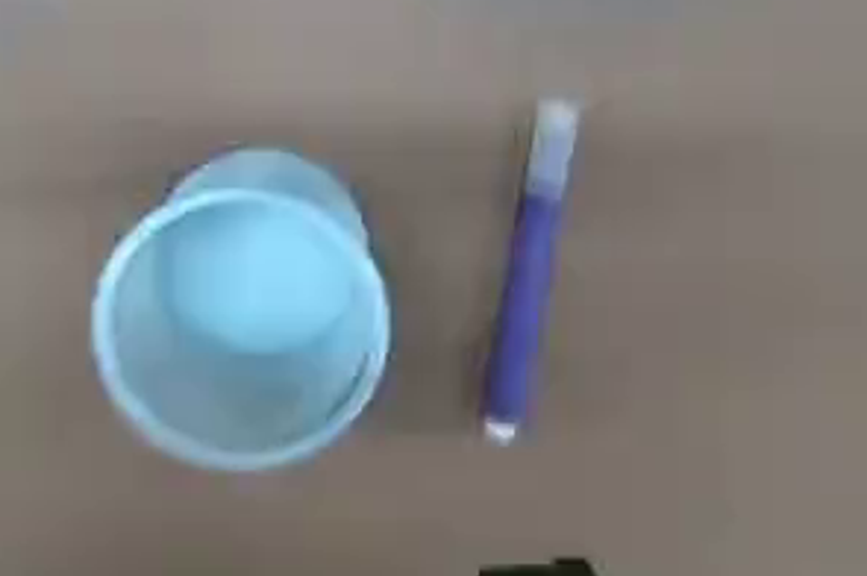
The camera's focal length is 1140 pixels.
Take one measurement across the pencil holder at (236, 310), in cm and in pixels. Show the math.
Physical size ≈ 9.5 cm
Edge pixels: (135, 425), (358, 219)
Apparent size = √((358 − 135)² + (425 − 219)²) = 304 px
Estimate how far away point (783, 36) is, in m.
0.424
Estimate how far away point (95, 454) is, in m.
0.463
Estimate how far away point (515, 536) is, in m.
0.468
